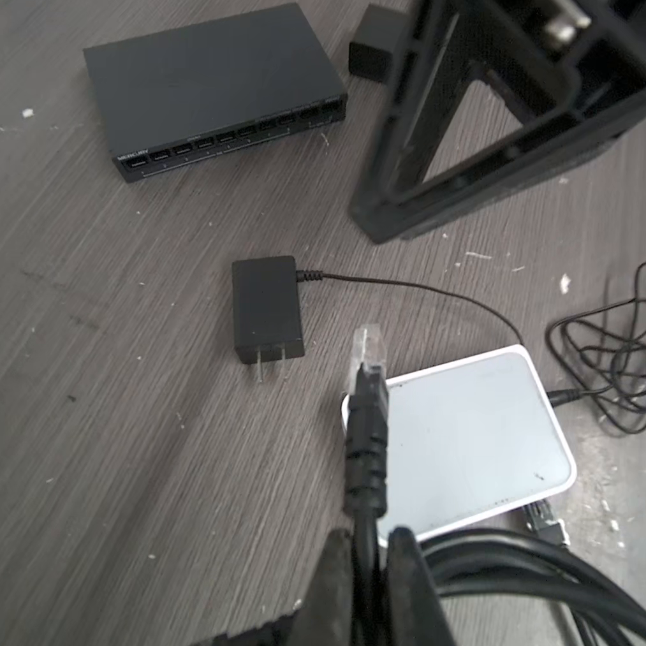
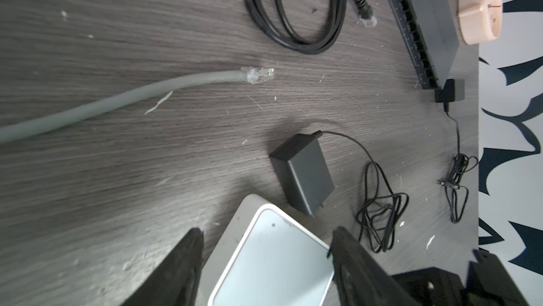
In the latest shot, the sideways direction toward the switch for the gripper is right.
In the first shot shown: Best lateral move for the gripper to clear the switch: right.
